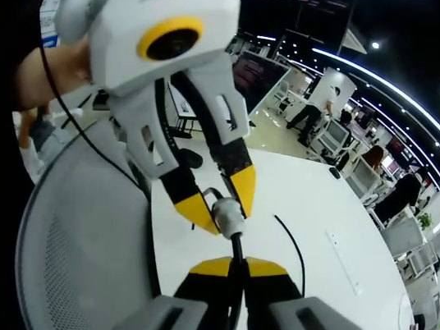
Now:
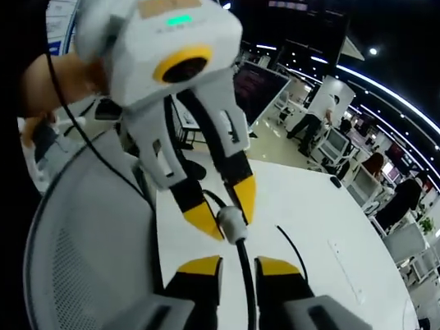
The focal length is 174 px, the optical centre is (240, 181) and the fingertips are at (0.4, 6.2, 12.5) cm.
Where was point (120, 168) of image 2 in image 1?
[113, 158]
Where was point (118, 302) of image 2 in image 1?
[113, 298]
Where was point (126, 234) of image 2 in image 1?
[121, 226]
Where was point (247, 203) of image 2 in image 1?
[245, 195]
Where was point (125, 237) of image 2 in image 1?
[119, 230]
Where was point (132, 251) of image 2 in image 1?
[127, 245]
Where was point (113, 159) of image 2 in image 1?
[106, 148]
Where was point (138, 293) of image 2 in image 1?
[133, 289]
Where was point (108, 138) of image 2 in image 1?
[101, 127]
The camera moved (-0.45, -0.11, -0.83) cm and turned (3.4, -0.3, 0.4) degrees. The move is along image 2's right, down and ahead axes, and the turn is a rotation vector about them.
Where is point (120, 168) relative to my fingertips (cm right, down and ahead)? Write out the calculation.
Match in image 1: (113, 158)
Lens distortion: too large to triangulate
Estimated depth ≈ 24.7 cm
Right of the camera ≈ -20.8 cm
Down from the camera ≈ -2.2 cm
From the fingertips = (right, down, depth) - fingertips = (-20.8, -2.2, 24.7) - (0.4, 6.2, 12.5) = (-21.2, -8.4, 12.2) cm
If I closed now, would that point be between the fingertips? no
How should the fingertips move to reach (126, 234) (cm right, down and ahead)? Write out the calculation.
Match in image 1: (121, 226)
Lens distortion: too large to triangulate
Estimated depth ≈ 25.1 cm
Right of the camera ≈ -20.4 cm
Down from the camera ≈ 9.4 cm
From the fingertips = (right, down, depth) - fingertips = (-20.4, 9.4, 25.1) - (0.4, 6.2, 12.5) = (-20.8, 3.2, 12.6) cm
If I closed now, would that point be between the fingertips? no
